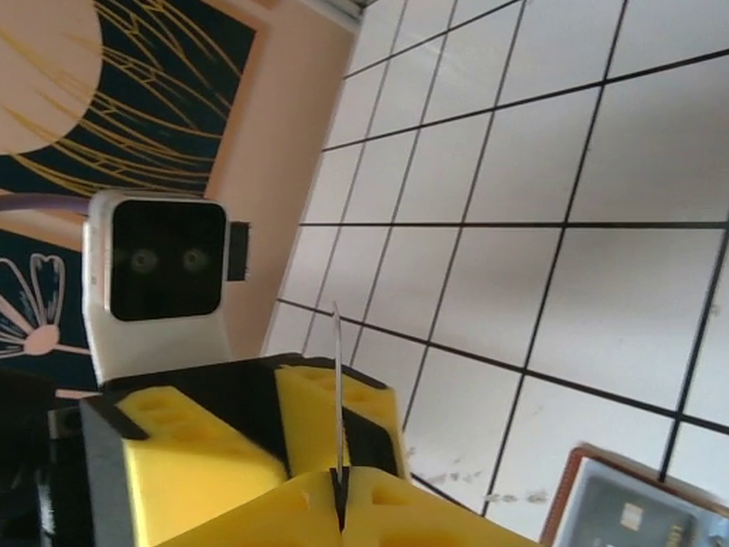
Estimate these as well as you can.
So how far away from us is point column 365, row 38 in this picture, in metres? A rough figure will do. 0.72 m
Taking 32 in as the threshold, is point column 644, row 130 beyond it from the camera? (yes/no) No
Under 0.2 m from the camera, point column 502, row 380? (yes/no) No
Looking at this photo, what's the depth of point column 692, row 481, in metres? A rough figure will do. 0.27 m
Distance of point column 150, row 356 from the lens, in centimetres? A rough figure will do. 19 cm
